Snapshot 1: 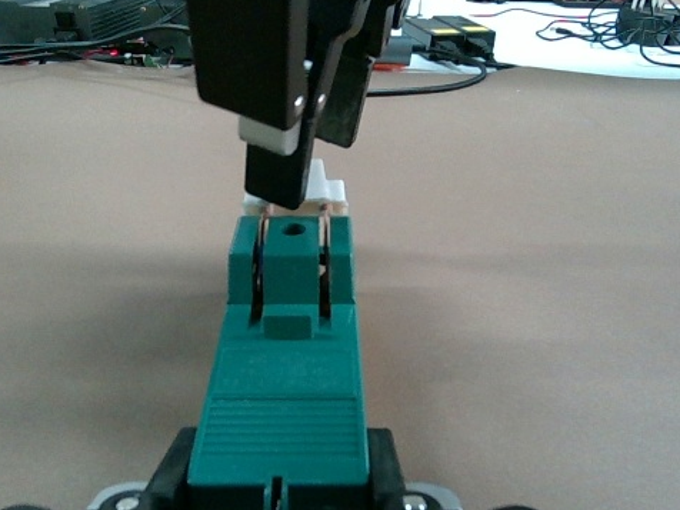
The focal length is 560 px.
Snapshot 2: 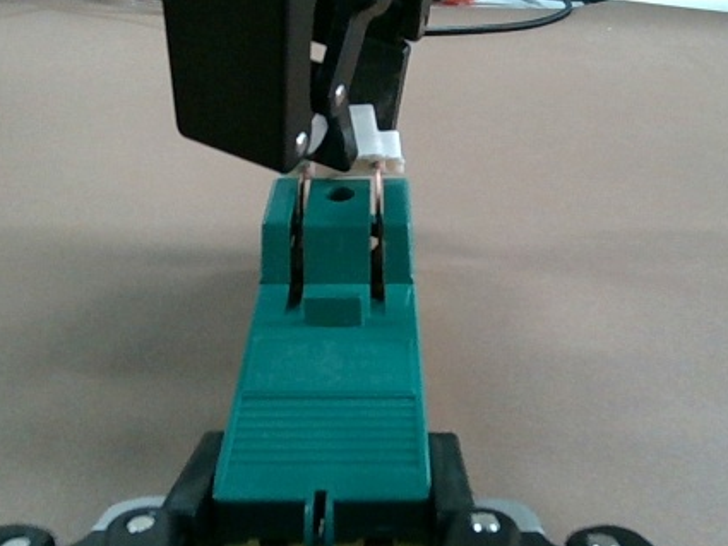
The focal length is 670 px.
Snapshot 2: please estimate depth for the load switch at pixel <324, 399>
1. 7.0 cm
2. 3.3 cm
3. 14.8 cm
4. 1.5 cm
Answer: 3. 14.8 cm
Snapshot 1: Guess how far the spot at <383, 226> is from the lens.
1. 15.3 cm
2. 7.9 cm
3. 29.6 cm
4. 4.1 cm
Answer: 3. 29.6 cm
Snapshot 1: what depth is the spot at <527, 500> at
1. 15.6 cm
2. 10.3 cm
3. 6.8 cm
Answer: 1. 15.6 cm
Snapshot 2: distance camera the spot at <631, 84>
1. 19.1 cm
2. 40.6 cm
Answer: 2. 40.6 cm
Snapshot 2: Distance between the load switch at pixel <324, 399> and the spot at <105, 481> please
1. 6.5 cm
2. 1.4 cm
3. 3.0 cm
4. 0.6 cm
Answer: 1. 6.5 cm
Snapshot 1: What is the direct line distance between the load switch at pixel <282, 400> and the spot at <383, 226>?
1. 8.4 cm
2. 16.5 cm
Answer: 2. 16.5 cm
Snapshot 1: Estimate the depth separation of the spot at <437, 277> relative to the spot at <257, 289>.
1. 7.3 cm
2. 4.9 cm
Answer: 1. 7.3 cm
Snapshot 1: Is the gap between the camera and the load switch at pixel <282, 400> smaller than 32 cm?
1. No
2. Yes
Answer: 2. Yes
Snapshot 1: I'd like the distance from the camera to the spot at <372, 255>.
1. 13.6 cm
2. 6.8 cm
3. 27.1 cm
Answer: 3. 27.1 cm
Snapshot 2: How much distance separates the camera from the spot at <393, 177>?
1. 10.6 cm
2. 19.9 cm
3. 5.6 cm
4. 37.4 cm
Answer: 2. 19.9 cm
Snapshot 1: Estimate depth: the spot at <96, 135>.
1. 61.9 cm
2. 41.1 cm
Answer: 2. 41.1 cm
